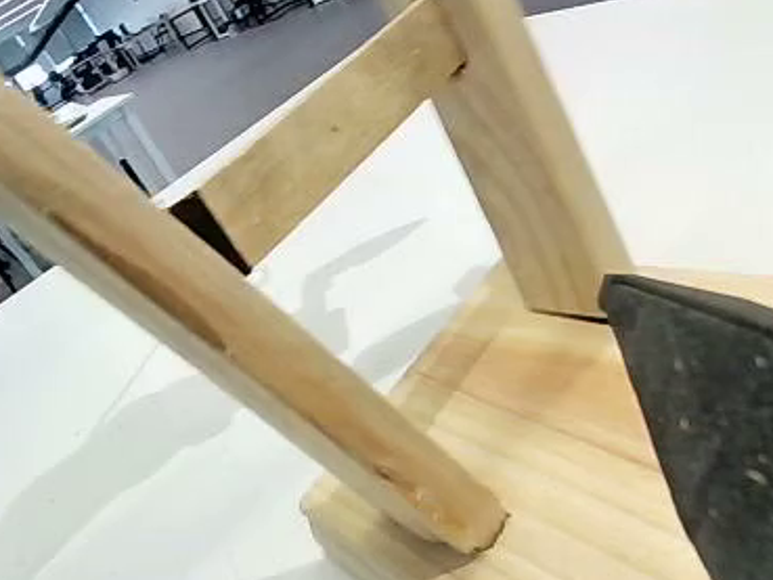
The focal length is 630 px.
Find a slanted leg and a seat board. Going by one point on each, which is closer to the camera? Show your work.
Slanted leg: pixel (57, 231), depth ≈ 11.2 cm
Seat board: pixel (621, 545), depth ≈ 14.9 cm
Depths: 11.2 < 14.9
Answer: slanted leg
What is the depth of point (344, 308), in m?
0.33
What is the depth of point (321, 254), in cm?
40.0
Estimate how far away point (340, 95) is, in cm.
16.7
